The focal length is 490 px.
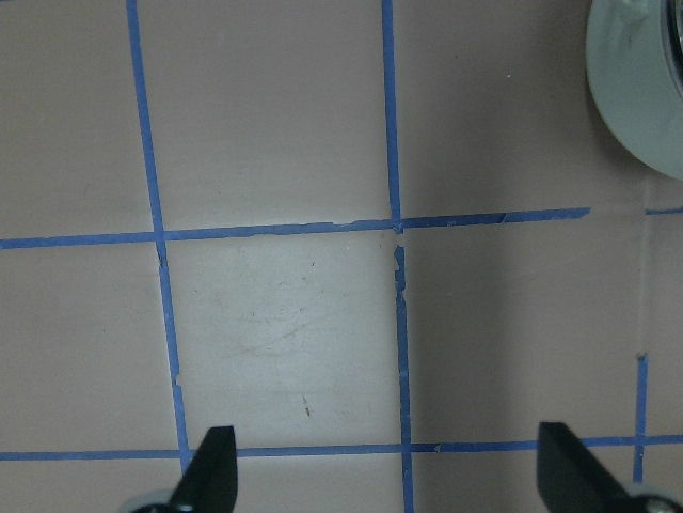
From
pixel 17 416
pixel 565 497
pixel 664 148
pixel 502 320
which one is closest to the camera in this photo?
pixel 565 497

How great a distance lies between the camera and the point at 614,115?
1.378ft

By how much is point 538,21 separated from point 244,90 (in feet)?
0.901

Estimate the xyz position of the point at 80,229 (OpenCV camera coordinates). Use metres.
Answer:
(-0.264, -0.029, 0.496)

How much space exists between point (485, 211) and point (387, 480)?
29.9 cm

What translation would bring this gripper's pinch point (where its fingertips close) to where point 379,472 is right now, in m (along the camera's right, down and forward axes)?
(0.025, 0.169, 0.364)

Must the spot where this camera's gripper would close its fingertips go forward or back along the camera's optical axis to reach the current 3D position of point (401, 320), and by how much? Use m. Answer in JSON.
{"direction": "forward", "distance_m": 0.335}

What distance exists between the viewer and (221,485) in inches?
5.12

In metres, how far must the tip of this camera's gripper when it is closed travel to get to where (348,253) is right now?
0.333

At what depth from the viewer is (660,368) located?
1.613 feet

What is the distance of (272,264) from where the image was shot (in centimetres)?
49.2

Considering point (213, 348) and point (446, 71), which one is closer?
point (446, 71)

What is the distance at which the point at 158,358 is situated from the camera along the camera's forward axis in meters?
0.514

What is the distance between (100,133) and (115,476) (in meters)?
0.364

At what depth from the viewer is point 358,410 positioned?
20.22 inches

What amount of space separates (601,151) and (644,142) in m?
0.048

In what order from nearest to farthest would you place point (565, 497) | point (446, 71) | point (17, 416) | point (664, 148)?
point (565, 497) < point (664, 148) < point (446, 71) < point (17, 416)

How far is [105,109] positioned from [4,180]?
127mm

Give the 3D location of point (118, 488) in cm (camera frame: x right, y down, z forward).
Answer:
(-24.7, 25.3, 54.1)

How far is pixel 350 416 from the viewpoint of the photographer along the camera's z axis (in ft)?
1.689

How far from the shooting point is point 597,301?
484 millimetres

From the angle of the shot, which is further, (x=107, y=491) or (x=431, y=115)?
(x=107, y=491)

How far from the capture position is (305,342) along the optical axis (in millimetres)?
504

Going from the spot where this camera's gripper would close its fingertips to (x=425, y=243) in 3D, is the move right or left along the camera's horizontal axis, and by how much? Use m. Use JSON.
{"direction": "right", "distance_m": 0.066}

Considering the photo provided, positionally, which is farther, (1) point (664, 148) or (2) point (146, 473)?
(2) point (146, 473)

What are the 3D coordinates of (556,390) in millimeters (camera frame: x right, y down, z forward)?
(215, 134, 500)

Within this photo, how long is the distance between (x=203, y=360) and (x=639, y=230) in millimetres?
449
